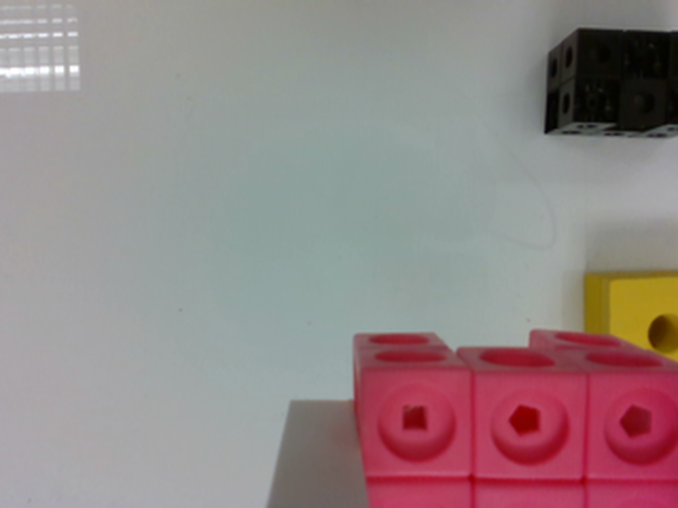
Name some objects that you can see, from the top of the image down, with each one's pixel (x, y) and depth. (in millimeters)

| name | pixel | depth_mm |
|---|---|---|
| black cube block | [585, 53] | 267 |
| black cube block | [645, 53] | 268 |
| black cube block | [554, 77] | 295 |
| black cube block | [643, 100] | 268 |
| black cube block | [585, 104] | 269 |
| black cube block | [551, 117] | 295 |
| yellow block | [640, 307] | 281 |

